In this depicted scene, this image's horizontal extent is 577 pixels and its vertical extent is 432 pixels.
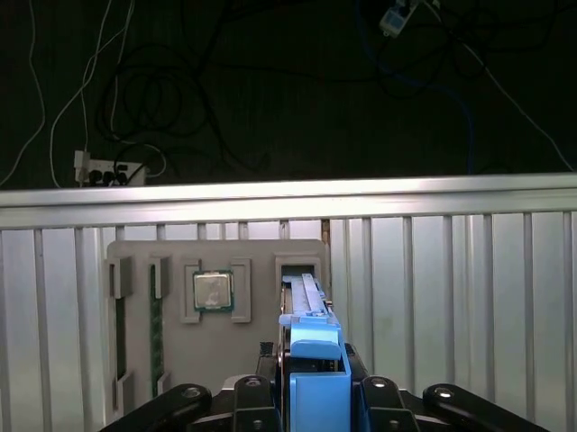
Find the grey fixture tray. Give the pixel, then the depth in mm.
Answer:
(261,256), 337 mm

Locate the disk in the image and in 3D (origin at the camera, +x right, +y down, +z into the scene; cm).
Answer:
(305, 301), at (0.9, 4.2, 18.9)

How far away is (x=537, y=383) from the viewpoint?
350mm

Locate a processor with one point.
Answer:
(214, 290)

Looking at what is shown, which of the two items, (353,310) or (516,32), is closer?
(353,310)

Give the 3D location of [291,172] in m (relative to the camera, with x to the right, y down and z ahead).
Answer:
(0.011, -0.159, 1.175)

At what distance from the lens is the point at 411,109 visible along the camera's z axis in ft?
3.873

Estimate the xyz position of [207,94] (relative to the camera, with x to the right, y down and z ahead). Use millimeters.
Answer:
(-265, -414, 1167)

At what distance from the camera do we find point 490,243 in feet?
1.141

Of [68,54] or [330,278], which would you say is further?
[68,54]

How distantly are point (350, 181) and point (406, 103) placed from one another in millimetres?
965

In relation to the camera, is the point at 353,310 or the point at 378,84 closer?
the point at 353,310

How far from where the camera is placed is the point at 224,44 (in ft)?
3.814

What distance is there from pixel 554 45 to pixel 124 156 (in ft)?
4.848

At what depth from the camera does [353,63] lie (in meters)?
1.171

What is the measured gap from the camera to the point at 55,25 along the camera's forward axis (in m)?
1.170

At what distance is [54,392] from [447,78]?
1300 mm

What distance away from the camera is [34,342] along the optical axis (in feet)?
1.124

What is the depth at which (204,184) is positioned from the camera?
0.343 metres

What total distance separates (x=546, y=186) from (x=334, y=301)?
0.773 ft
